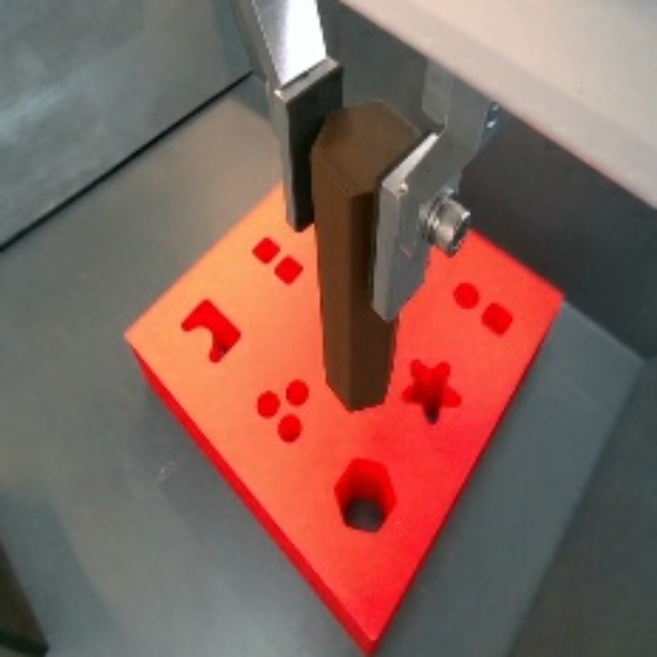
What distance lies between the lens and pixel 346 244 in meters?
0.136

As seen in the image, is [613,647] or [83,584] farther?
[83,584]

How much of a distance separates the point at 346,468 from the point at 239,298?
12.8cm

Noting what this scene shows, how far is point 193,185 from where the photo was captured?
46.6 centimetres

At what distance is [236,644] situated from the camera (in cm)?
27.1

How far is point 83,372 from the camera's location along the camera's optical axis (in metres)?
0.364

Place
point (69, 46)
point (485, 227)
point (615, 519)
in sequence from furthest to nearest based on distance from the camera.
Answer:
point (69, 46) > point (485, 227) > point (615, 519)

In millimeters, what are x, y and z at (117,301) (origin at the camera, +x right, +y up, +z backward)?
(-190, 18, -397)

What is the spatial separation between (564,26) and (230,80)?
1.782ft

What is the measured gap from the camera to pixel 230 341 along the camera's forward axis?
0.333 metres

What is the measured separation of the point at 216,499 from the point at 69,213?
0.963ft

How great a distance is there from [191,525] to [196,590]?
0.034 metres

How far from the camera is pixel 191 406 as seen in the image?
0.290 meters

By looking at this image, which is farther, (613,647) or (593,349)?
(593,349)

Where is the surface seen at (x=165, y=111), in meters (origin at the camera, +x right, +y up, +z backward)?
(-0.186, 0.186, -0.505)

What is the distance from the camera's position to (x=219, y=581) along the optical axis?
28.8 cm

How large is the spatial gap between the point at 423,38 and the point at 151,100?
0.495m

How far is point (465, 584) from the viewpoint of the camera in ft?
0.929

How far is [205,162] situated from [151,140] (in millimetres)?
70

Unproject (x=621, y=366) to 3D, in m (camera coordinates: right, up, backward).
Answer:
(0.238, -0.023, -0.353)

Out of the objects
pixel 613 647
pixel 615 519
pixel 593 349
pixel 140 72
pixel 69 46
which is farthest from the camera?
pixel 140 72

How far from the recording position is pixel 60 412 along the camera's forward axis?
0.347m

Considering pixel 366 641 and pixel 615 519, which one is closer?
pixel 366 641
